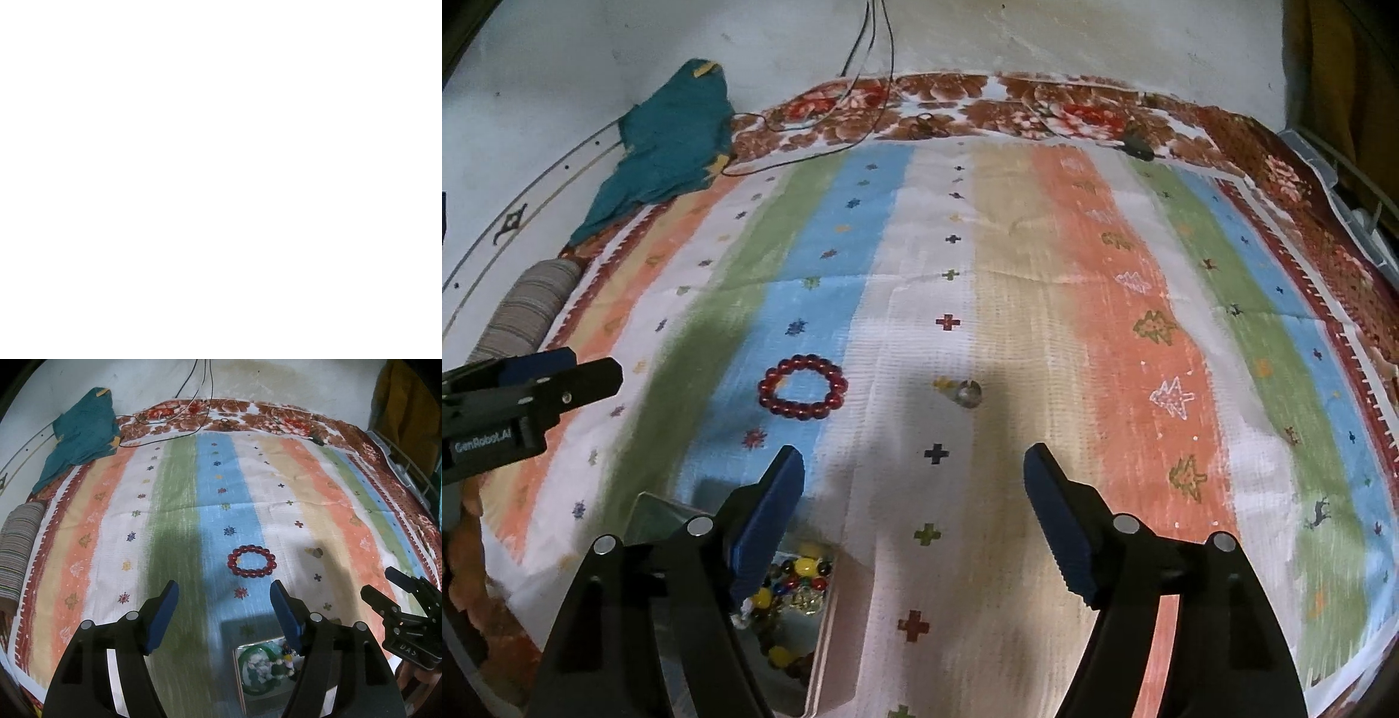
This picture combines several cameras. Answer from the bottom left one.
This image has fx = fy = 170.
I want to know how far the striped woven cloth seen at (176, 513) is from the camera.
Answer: 32.3 cm
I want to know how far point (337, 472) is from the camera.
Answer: 47.6 cm
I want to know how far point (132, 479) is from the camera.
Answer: 38.1 cm
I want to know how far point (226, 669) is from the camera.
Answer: 17.8 cm
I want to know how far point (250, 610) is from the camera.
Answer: 23.3 cm
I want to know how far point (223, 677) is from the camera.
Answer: 17.0 cm
